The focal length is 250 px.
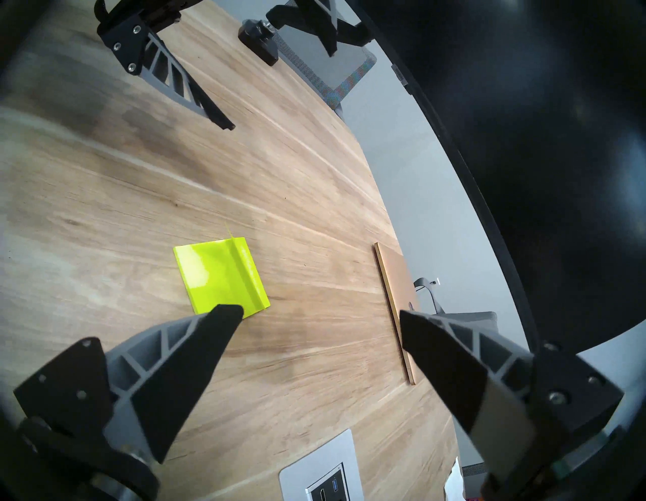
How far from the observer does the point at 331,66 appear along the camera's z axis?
101.0 cm

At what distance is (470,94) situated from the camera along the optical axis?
0.265 meters

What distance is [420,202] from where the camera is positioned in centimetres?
252.9

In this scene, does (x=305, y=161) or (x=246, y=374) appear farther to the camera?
(x=305, y=161)

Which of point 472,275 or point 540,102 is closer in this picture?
point 540,102

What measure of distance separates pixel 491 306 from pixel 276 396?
2326mm

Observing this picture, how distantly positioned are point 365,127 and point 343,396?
299.8 centimetres

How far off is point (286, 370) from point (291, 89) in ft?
1.909

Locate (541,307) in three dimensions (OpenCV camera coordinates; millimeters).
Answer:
(233, 66, 221)

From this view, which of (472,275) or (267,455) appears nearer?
(267,455)

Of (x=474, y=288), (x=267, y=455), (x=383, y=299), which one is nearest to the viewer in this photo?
(x=267, y=455)

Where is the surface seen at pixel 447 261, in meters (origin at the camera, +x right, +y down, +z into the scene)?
(1.227, 0.157, 2.282)

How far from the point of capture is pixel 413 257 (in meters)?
2.491

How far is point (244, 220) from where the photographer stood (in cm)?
27.3

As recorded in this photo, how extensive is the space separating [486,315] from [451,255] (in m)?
1.252

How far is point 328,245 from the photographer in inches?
15.78

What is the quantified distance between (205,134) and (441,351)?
30.8cm

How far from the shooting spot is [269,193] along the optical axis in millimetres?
327

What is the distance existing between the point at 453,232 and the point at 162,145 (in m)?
2.543

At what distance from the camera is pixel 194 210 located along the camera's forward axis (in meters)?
0.225

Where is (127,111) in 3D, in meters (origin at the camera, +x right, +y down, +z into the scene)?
(-0.181, -0.126, 0.197)

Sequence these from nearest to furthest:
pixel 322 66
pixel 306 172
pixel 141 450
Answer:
pixel 141 450
pixel 306 172
pixel 322 66

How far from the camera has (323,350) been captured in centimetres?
29.4
